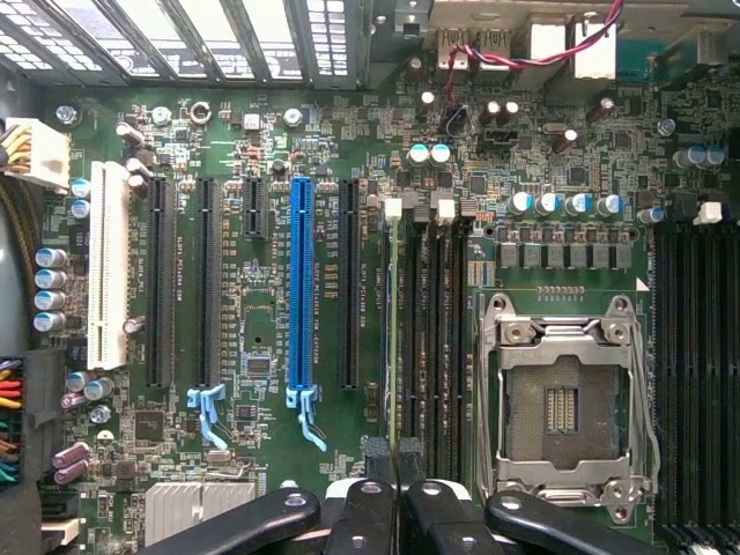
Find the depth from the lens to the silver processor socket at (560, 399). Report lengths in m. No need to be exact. 0.20
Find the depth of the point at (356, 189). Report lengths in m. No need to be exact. 0.20
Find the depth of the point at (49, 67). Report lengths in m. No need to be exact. 0.19
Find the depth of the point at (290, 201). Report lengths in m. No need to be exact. 0.21
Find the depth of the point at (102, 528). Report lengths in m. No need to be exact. 0.20
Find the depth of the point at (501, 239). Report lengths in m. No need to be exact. 0.21
